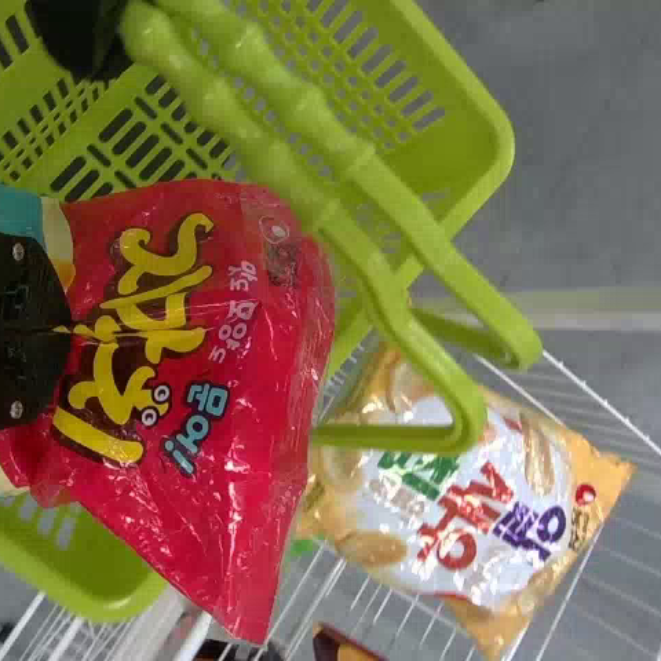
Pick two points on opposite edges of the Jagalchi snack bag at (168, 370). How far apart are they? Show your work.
Actual span ≈ 13.9 cm
Endpoints: (126, 542), (216, 180)
Apparent span = sqrt((216 - 126)^2 + (542 - 180)^2) = 373 px
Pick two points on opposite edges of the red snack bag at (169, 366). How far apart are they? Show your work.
Actual span ≈ 14.0 cm
Endpoints: (125, 543), (217, 180)
Apparent span = sqrt((217 - 125)^2 + (543 - 180)^2) = 374 px
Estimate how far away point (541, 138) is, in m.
1.152
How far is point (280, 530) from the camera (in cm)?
17.4
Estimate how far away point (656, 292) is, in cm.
22.0
